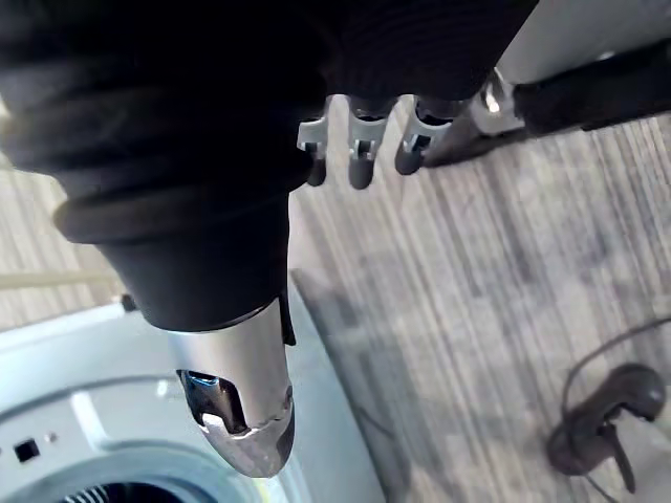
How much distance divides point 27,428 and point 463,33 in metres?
0.390

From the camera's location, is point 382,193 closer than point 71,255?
Yes

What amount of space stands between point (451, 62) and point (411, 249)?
16.02 inches

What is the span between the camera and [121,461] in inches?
11.85

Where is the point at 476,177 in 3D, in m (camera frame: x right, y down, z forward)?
(0.199, -0.115, 0.423)

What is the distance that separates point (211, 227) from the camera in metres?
0.061

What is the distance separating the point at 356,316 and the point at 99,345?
35.2cm

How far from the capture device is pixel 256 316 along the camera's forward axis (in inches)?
2.84

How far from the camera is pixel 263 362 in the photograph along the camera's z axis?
7.9cm

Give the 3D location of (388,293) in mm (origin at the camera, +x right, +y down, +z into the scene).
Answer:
(97, 49, 503)

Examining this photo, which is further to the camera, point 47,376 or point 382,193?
point 382,193

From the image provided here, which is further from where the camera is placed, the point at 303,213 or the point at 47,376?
the point at 303,213

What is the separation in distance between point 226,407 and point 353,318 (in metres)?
0.463

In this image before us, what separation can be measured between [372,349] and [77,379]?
390mm

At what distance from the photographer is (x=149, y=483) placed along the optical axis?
0.312m

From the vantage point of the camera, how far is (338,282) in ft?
1.761

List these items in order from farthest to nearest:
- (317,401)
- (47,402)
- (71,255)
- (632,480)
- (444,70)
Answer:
(71,255) → (317,401) → (632,480) → (47,402) → (444,70)

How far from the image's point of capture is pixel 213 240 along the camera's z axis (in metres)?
0.063

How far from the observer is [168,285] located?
6.3 centimetres

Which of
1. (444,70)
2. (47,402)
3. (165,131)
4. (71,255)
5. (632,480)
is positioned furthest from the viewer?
(71,255)

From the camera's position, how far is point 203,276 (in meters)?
0.065

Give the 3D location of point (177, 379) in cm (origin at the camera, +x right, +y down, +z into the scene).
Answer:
(-17.6, 13.7, 37.1)

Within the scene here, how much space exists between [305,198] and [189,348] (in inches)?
19.14
